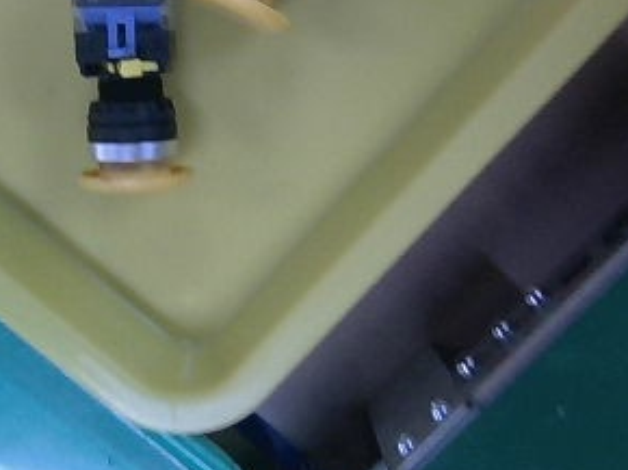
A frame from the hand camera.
Query: Need depth of the spot at pixel [42, 267] from the camera. Answer in cm. A rough figure will do.
Result: 34 cm.
Query: Is the spot at pixel [286, 128] in excess of 80 cm from the lens? Reply YES or NO.
Result: NO.
Query: Please compare the spot at pixel [616, 250] and the spot at pixel [503, 33] and say which is nearer to the camera.
Result: The spot at pixel [616, 250].
